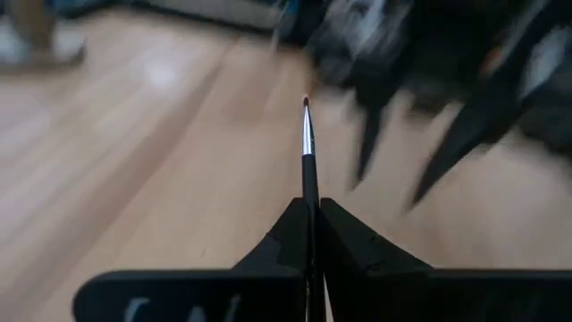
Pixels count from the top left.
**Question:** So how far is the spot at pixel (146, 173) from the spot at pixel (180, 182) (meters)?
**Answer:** 0.030

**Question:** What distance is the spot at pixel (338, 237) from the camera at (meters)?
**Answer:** 0.075

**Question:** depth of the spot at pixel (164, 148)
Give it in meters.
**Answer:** 0.271

